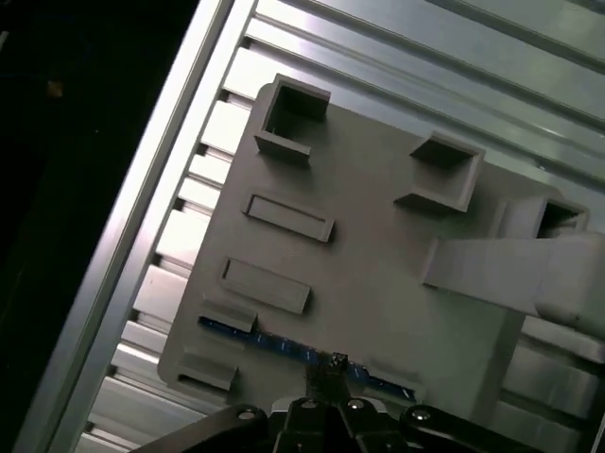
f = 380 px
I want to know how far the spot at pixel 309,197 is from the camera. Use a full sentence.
Along the camera's viewing axis, the spot at pixel 309,197 is 245 mm out.

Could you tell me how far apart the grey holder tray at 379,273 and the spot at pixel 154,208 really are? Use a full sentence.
The actual distance between the grey holder tray at 379,273 and the spot at pixel 154,208 is close to 155 mm.

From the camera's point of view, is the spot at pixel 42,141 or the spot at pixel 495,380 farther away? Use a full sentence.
As for the spot at pixel 495,380 and the spot at pixel 42,141, the farther away is the spot at pixel 42,141.

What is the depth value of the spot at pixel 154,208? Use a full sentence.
By my estimate, the spot at pixel 154,208 is 249 mm from the camera.

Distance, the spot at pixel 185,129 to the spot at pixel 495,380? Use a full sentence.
The spot at pixel 495,380 lies at a distance from the spot at pixel 185,129 of about 266 mm.

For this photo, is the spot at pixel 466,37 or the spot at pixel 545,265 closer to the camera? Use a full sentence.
Of the spot at pixel 466,37 and the spot at pixel 545,265, the camera is closer to the spot at pixel 545,265.

